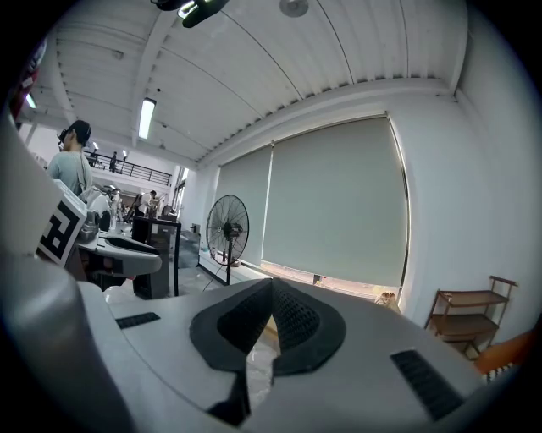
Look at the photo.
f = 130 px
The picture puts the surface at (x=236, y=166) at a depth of 262 centimetres.
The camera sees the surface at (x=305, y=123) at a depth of 158 centimetres.
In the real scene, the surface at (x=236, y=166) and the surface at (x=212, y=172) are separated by 84 centimetres, point to point.
